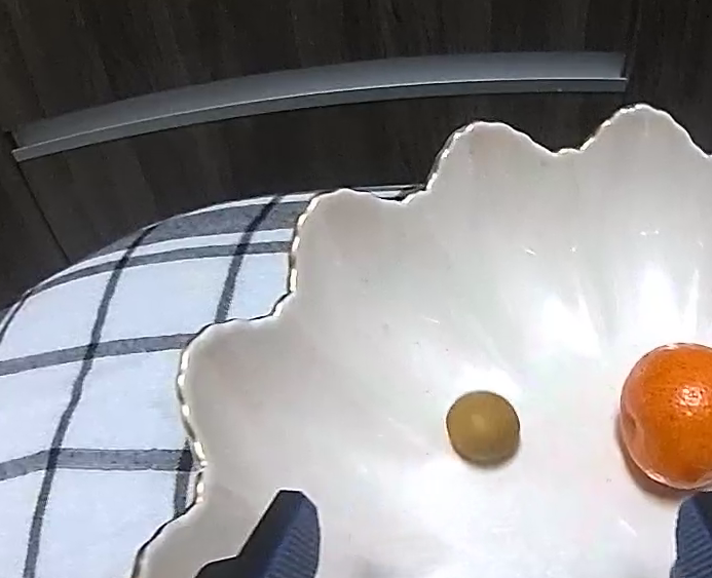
range to the surface at <591, 565> - 166 millimeters
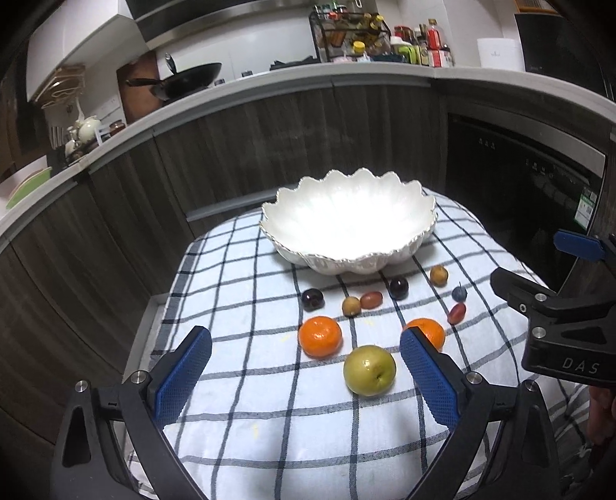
range to the surface at <302, 399> - 203 millimeters
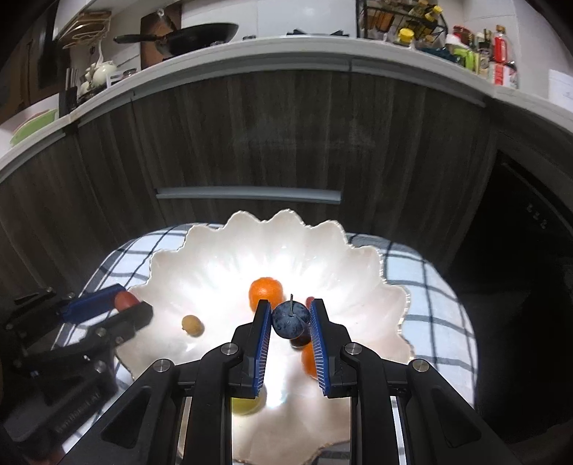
range to the surface at <172, 358> - 191 millimeters
